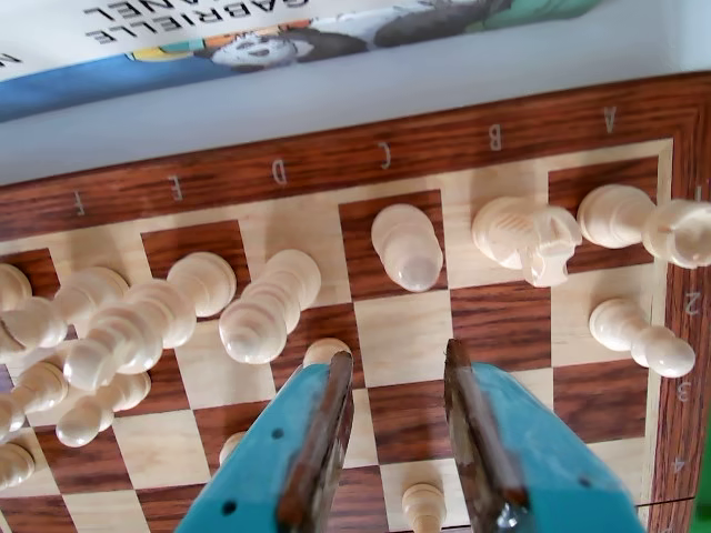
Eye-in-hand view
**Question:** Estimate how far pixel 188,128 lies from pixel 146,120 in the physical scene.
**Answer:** ~11 millimeters

